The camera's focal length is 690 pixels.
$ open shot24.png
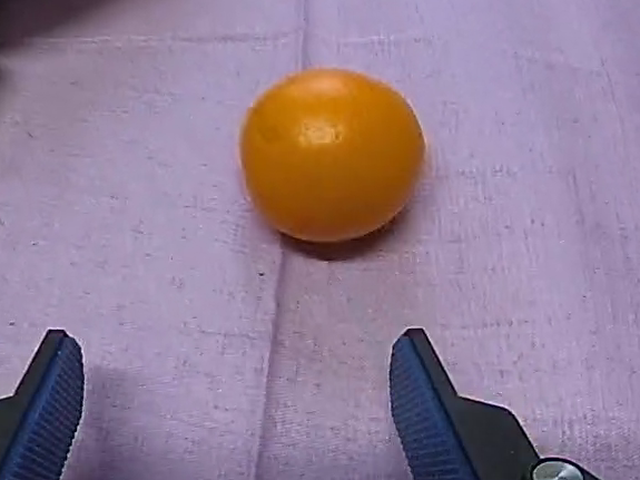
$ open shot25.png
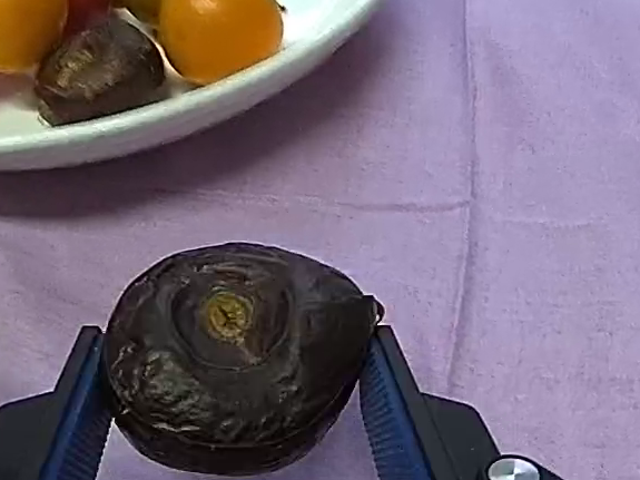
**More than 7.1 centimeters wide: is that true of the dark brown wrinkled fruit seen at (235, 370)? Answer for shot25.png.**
no

